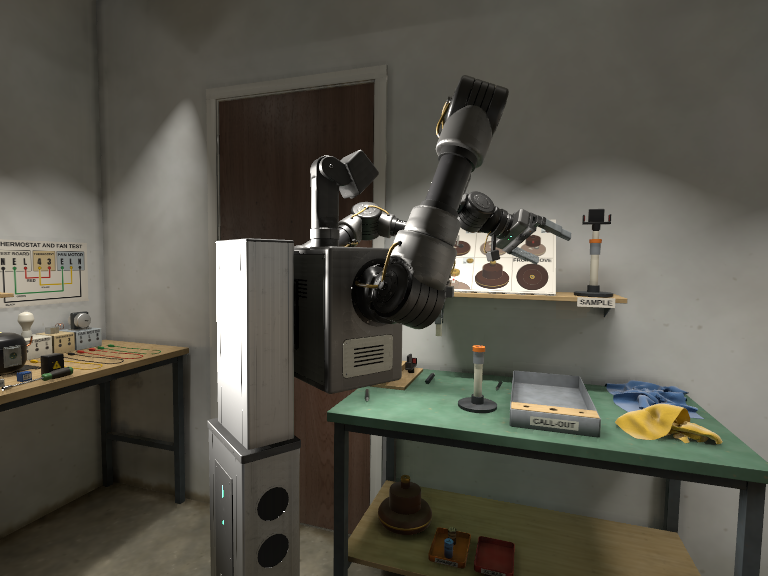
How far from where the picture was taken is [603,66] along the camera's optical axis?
5.015ft

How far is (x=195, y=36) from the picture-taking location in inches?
81.08

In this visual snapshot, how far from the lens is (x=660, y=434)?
1113 millimetres

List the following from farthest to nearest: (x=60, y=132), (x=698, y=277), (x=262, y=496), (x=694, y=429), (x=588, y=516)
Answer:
(x=60, y=132)
(x=588, y=516)
(x=698, y=277)
(x=694, y=429)
(x=262, y=496)

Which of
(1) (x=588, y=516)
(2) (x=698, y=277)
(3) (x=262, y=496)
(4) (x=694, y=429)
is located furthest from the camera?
(1) (x=588, y=516)

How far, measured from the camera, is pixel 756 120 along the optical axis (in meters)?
1.400

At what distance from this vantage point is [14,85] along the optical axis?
6.233 ft

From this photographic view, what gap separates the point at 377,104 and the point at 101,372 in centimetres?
155.6

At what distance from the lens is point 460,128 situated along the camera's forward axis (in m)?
0.762

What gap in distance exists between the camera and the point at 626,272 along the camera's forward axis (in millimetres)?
1544

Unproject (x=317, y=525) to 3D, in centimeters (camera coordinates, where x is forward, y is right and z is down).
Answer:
(200.7, -31.0, 110.6)

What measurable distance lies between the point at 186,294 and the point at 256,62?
1155mm

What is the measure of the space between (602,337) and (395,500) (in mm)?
946

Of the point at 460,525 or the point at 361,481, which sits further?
the point at 361,481

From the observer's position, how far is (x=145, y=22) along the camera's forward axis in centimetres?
214.7

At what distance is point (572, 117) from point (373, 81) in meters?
0.802

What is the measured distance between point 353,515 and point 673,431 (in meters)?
1.378

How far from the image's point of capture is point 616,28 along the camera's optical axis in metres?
1.509

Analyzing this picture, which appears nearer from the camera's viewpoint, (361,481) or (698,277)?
(698,277)

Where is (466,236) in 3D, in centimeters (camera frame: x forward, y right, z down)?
(162.6, 31.1, -19.4)

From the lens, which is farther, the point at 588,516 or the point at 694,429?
the point at 588,516

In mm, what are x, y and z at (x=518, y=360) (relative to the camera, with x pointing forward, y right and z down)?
(1678, 524, 282)

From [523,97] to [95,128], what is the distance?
2.139m
